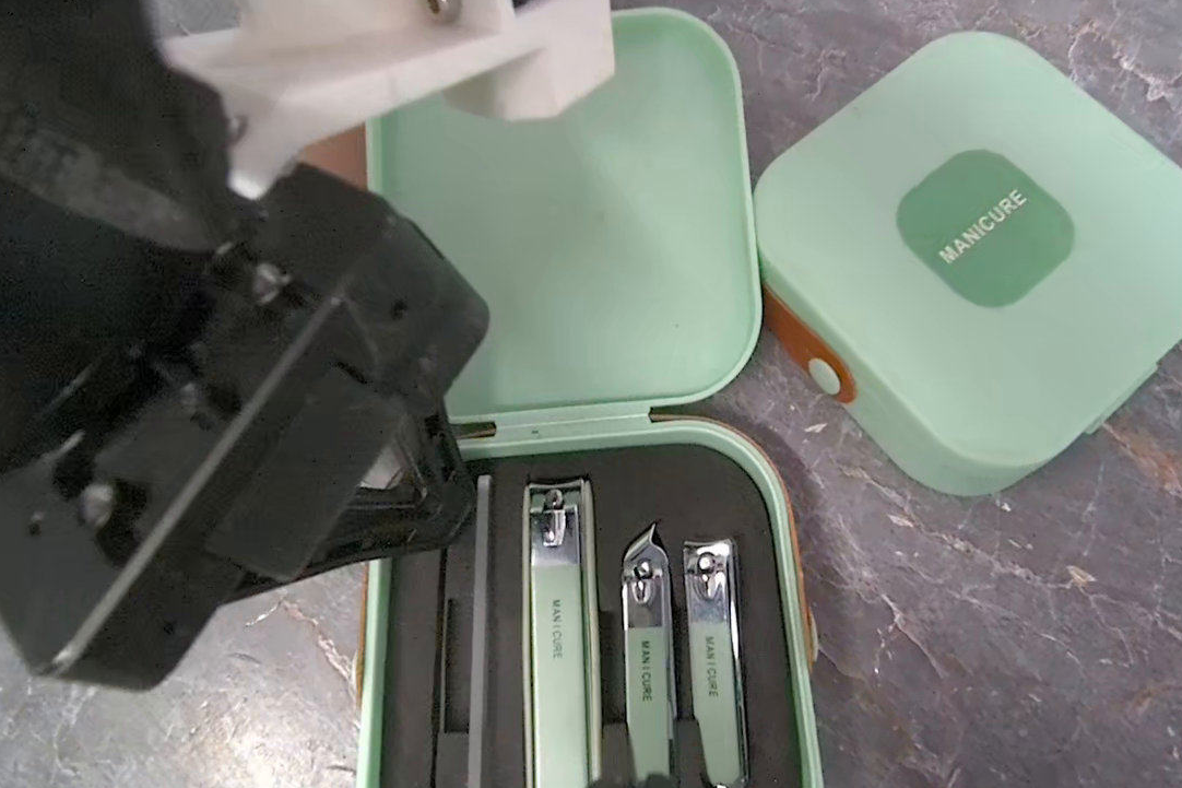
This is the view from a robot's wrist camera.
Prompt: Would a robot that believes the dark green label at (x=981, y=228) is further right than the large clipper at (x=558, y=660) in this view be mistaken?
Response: no

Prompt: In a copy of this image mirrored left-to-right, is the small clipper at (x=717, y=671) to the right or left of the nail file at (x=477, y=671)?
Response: left

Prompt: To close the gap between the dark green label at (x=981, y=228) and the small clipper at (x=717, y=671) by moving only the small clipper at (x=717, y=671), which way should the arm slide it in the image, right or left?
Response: right

